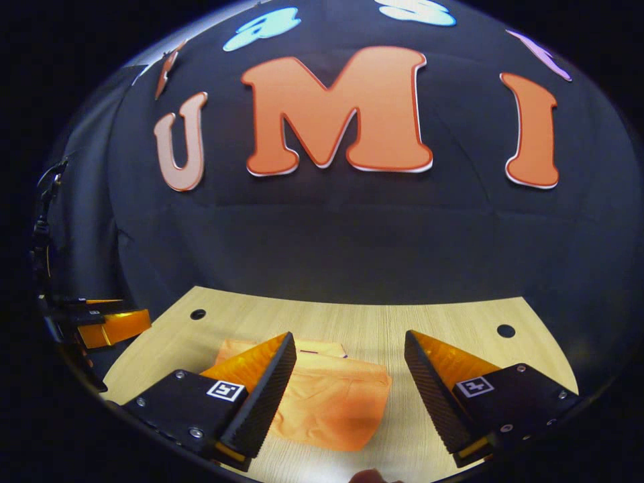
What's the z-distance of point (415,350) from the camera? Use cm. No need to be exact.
11
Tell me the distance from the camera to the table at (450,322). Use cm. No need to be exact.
40
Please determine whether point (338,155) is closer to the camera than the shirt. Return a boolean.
False
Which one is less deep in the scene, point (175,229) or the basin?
Not in view
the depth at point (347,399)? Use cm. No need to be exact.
25
